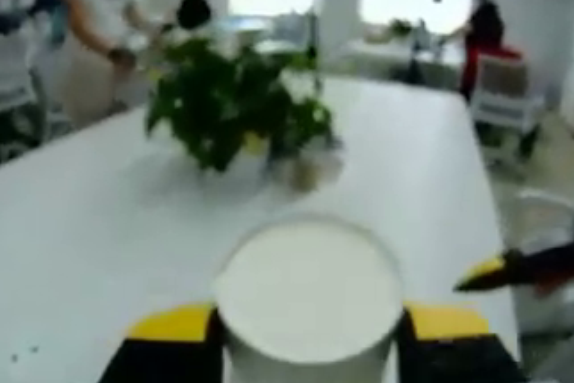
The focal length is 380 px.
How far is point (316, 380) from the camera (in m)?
0.086
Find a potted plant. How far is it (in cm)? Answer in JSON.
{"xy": [227, 105], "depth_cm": 66.6}
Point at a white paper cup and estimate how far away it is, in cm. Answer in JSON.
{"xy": [309, 293], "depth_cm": 9.9}
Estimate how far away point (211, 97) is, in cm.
67.4
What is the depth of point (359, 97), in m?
1.628
